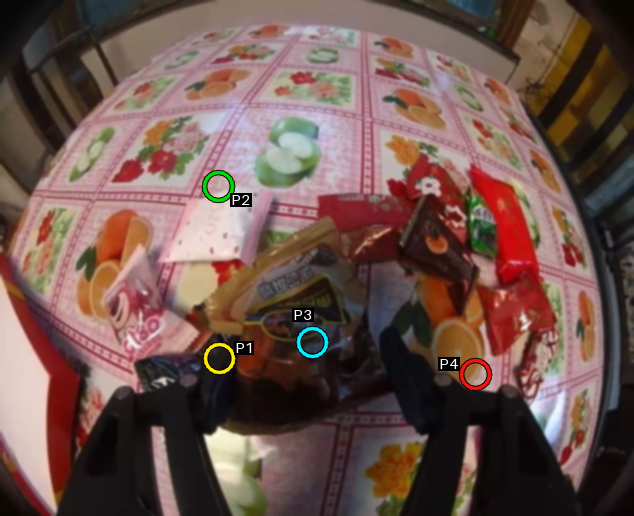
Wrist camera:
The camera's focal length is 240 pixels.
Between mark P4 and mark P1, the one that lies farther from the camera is mark P4.
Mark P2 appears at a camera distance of 6.3 inches.
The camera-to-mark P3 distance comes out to 3.5 inches.
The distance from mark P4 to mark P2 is 8.8 inches.
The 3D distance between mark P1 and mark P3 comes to 1.5 inches.
